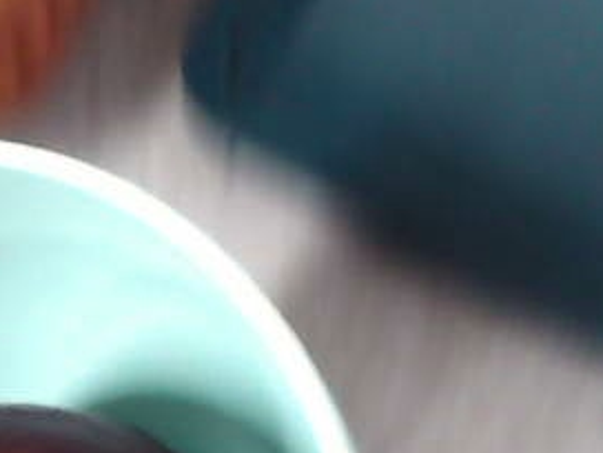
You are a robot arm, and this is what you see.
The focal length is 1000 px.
Is point (397, 434) or is point (1, 76) the farther one from the camera? Return JSON.
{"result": "point (1, 76)"}
Looking at this photo, is point (588, 72) or point (251, 25) farther from where the picture was taken? Return JSON.
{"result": "point (251, 25)"}
Next: depth of point (329, 54) minus depth of point (300, 385). Measure in m. Return JSON.
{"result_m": 0.150}
From the camera's point of view, is point (462, 76) more than 0.6 m away? Return JSON.
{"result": false}
How far would I have to move to get from point (397, 434) to point (462, 76) in a straight line, in m? Return JSON.
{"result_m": 0.087}
